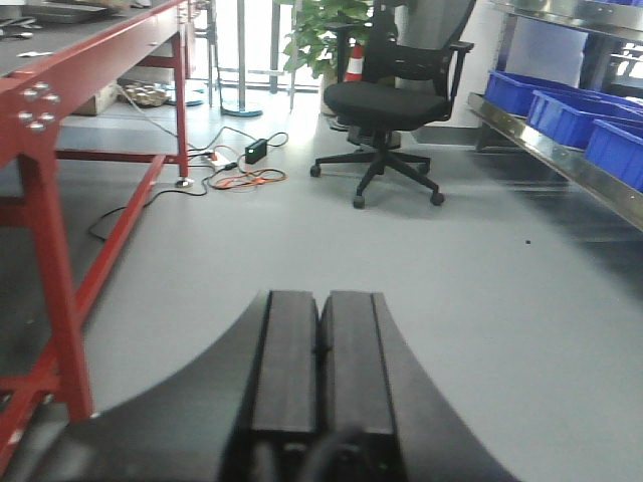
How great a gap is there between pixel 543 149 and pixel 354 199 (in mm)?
908

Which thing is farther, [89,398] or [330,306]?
[89,398]

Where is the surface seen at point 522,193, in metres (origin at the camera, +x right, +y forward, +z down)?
(1.145, 2.678, -0.139)

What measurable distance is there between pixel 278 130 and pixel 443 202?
1355 mm

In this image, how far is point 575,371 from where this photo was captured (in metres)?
1.372

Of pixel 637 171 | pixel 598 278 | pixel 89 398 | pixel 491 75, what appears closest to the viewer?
pixel 89 398

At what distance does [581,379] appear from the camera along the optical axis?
1343mm

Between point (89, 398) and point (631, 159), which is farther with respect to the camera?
point (631, 159)

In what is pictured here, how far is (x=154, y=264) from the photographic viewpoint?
5.743ft

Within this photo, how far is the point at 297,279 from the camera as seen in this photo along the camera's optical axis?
5.632 ft

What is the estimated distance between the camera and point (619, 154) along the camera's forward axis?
6.059ft

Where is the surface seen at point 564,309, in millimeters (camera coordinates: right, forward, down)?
(862, 1692, 308)

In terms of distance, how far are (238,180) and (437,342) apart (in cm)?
134.5

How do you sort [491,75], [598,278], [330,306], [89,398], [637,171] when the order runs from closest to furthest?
[330,306] < [89,398] < [637,171] < [598,278] < [491,75]

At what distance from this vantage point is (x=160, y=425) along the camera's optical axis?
0.227 ft

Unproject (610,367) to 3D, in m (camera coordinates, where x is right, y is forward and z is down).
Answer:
(0.831, 1.379, 0.410)

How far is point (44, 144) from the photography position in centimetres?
78.2

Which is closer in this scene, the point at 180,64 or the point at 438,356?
the point at 438,356

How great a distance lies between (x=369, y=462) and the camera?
77mm

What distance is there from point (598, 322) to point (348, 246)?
883 millimetres

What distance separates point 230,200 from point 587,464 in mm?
1612

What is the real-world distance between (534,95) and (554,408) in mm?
1739

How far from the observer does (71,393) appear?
1120mm
